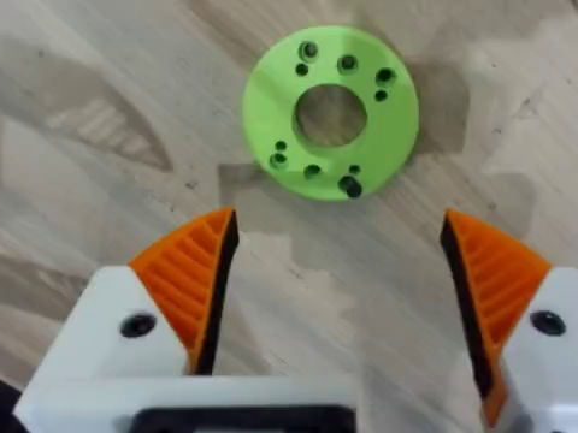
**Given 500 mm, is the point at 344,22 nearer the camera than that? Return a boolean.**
true

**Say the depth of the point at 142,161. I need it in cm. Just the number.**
26.2

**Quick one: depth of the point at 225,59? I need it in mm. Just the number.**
230

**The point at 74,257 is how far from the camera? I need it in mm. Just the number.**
300

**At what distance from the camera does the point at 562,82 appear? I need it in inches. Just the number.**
8.3

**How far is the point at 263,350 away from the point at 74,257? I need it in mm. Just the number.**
139

